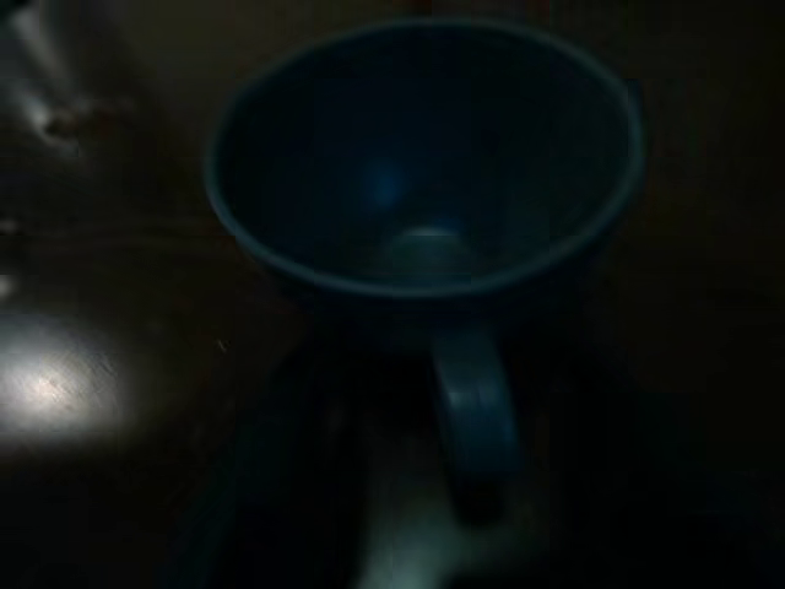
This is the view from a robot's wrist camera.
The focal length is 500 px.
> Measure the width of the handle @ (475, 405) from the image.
about 1.3 centimeters
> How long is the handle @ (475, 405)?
about 2.6 centimeters
